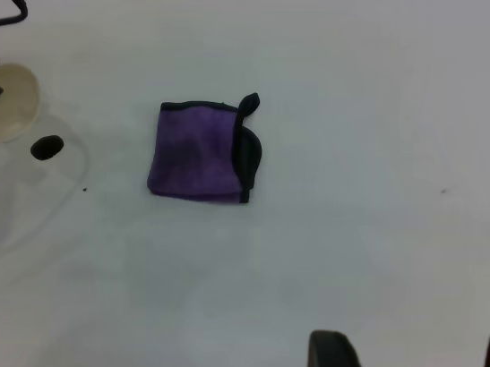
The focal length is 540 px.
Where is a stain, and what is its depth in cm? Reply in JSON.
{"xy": [48, 145], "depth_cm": 61.5}
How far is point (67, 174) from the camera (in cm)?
59.1
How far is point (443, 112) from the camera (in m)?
0.606
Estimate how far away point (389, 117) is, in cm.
60.7
